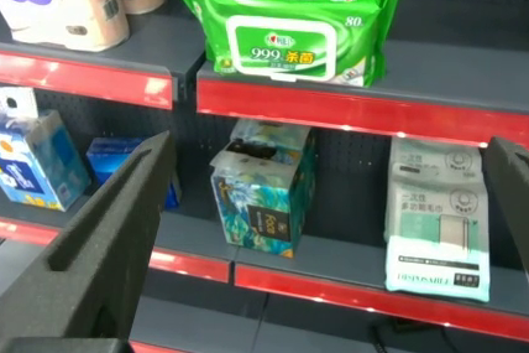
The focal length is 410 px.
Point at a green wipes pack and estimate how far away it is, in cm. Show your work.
Pixel: (287, 31)
Endpoints: (201, 25), (386, 33)
Apparent size = √((386 − 201)² + (33 − 25)²) = 185 px
Actual size ≈ 19.5 cm
Distance from the camera = focal length × actual size ÷ apparent size = 410 × 19.5 ÷ 185 = 43.2 cm
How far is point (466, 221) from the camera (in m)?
0.705
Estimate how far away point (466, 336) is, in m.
0.986
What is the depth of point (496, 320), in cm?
67.7
